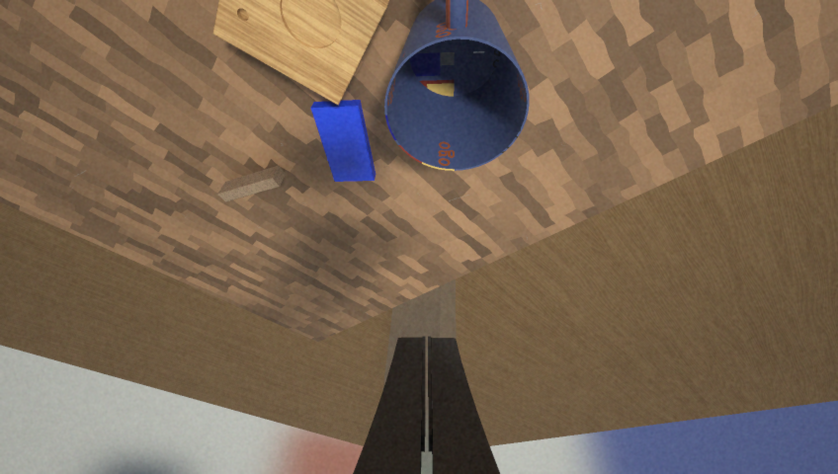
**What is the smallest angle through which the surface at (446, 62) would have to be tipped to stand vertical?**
90 degrees

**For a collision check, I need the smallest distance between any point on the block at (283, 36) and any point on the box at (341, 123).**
0.010 m

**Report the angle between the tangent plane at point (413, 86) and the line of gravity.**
4 degrees

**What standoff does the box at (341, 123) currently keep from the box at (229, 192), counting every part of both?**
0.046 m

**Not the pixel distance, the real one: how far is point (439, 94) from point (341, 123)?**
0.076 m

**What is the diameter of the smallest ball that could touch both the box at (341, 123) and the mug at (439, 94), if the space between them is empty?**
0.045 m

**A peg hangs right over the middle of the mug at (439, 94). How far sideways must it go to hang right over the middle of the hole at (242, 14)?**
0.124 m

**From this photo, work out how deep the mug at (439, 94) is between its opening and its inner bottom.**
0.076 m

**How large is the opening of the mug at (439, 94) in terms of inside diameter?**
0.069 m

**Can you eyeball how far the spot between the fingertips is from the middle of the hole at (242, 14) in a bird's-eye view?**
0.114 m

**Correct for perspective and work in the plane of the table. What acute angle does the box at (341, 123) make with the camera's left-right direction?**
85 degrees

